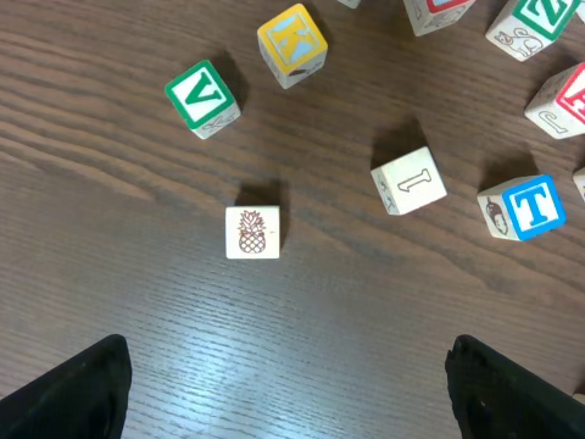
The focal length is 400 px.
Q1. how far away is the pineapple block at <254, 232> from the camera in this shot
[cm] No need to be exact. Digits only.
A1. 22

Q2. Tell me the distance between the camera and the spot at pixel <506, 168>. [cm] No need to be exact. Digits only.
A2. 26

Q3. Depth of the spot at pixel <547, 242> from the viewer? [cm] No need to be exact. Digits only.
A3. 26

